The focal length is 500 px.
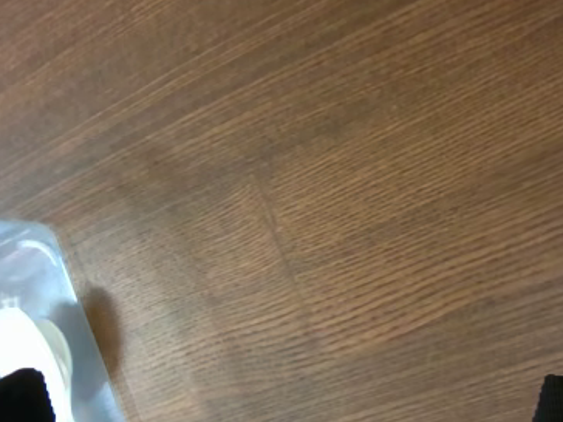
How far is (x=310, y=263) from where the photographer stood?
0.248m

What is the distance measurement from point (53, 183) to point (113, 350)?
4.01 inches

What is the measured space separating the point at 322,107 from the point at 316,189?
41 millimetres

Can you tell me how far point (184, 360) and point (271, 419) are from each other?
0.179 feet

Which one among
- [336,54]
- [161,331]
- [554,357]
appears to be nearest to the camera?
[554,357]

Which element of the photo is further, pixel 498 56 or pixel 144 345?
pixel 144 345

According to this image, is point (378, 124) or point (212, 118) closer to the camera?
point (378, 124)

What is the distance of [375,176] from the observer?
24.0 centimetres

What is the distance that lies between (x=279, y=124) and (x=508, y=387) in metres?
0.163

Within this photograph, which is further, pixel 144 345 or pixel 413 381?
pixel 144 345

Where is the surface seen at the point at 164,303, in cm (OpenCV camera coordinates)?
(-6.2, 5.0, 27.0)

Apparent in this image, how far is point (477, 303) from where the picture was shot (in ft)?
0.739

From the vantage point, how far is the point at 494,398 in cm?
22.2

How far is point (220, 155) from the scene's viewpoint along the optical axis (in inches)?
10.36

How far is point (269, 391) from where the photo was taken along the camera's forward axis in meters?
0.252

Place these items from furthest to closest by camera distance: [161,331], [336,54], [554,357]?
1. [161,331]
2. [336,54]
3. [554,357]

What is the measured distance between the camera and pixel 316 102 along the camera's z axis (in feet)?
0.817

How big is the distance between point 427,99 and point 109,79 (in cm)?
17.4

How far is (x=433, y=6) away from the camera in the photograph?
235 mm

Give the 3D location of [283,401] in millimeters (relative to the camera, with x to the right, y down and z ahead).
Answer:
(1, 95, 250)

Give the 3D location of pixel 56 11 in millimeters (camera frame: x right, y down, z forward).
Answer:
(-132, -117, 296)

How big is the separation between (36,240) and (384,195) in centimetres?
19.9

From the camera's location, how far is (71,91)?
29.0cm
